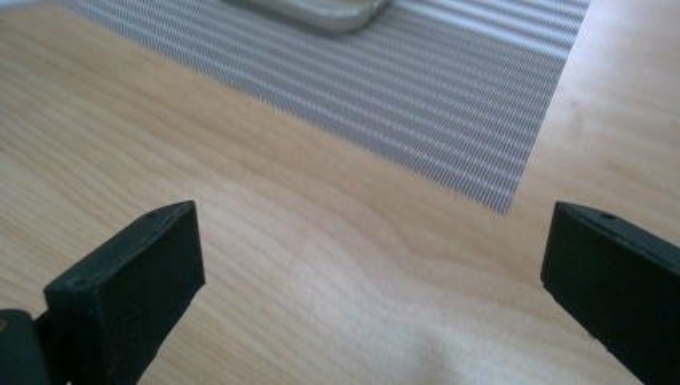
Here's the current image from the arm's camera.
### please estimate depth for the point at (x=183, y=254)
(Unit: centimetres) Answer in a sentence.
The distance from the camera to the point at (x=183, y=254) is 7.6 centimetres.

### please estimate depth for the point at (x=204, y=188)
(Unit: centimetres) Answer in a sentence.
The distance from the camera to the point at (x=204, y=188) is 18.5 centimetres.

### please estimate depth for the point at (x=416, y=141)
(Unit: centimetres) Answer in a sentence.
The distance from the camera to the point at (x=416, y=141) is 20.4 centimetres.

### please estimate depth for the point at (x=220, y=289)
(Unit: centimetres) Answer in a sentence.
The distance from the camera to the point at (x=220, y=289) is 15.5 centimetres.

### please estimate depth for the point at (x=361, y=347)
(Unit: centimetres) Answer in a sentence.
The distance from the camera to the point at (x=361, y=347) is 14.3 centimetres.

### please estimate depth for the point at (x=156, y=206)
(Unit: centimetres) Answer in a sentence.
The distance from the camera to the point at (x=156, y=206) is 17.9 centimetres.

